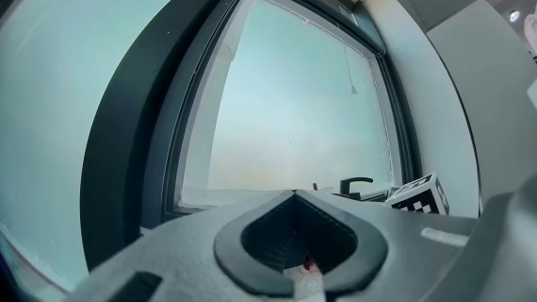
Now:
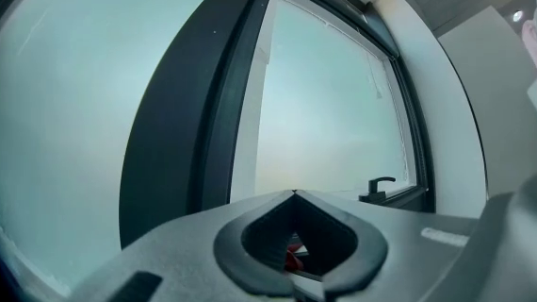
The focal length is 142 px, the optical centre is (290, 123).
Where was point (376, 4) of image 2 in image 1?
[365, 2]
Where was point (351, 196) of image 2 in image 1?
hidden
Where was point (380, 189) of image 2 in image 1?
[353, 190]
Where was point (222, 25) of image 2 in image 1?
[178, 26]
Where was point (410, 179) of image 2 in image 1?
[395, 181]
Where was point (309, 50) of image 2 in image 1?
[282, 47]
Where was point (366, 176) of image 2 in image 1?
[338, 176]
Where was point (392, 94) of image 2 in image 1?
[378, 93]
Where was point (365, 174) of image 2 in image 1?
[339, 173]
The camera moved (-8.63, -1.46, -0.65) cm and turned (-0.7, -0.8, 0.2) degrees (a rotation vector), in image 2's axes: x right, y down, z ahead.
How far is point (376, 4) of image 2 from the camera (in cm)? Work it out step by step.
Match in image 1: (365, 2)
Lens distortion: too large to triangulate
Estimated depth ~ 91.6 cm
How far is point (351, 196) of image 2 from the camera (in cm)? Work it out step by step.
Match in image 1: hidden, so can't triangulate
Estimated depth ~ 34.9 cm
